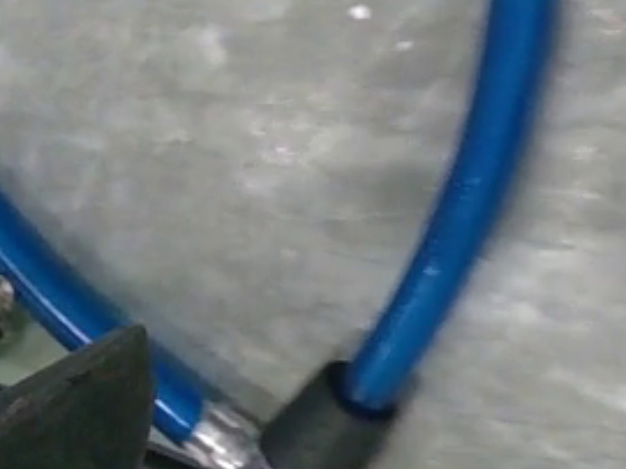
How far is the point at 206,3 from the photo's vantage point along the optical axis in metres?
0.210

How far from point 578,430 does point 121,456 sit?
10.5 cm

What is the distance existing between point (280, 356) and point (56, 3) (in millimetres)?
92

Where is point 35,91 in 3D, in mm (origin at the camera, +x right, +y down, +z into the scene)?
(-62, -32, 236)

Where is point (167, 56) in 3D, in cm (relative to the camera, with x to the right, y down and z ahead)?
(-3.0, -3.8, 21.8)

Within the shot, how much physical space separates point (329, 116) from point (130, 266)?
66mm

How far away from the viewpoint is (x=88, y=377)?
0.414 feet

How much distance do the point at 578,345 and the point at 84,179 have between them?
0.119 meters

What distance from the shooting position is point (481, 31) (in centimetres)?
18.5

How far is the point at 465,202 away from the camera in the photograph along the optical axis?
189mm

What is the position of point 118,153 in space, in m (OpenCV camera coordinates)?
(-0.043, -0.018, 0.232)

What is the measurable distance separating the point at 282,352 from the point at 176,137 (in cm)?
5.3

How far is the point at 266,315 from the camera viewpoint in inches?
9.03

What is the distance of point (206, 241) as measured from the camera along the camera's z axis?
0.754 ft

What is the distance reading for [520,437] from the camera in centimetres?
21.1

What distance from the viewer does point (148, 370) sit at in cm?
15.1

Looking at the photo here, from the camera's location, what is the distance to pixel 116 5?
219 mm
